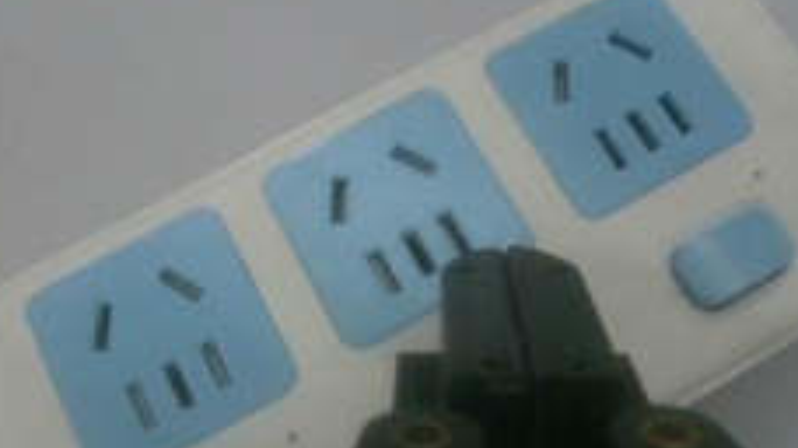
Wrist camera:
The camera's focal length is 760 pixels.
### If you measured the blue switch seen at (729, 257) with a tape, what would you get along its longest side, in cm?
I'd guess 1.8 cm.

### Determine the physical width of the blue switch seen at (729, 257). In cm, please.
About 1.1 cm.

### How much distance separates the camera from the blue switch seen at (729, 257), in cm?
11.7 cm from the camera.

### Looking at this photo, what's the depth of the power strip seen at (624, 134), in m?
Maybe 0.124 m.

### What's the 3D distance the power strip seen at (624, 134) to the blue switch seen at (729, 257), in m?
It comes to 0.026 m.

